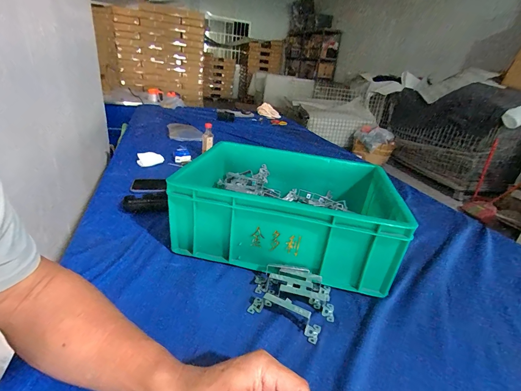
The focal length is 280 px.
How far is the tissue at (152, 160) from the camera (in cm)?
88.1
